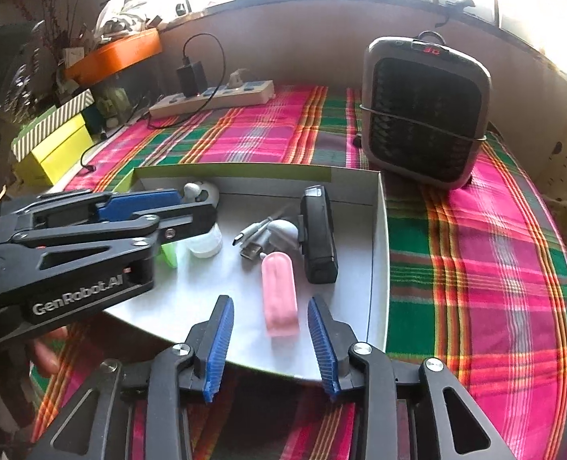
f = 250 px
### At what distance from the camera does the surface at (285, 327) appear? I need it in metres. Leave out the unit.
0.121

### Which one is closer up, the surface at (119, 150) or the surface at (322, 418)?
surface at (322, 418)

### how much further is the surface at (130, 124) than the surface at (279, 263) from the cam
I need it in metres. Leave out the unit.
0.319

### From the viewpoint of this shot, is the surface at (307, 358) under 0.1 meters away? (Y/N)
N

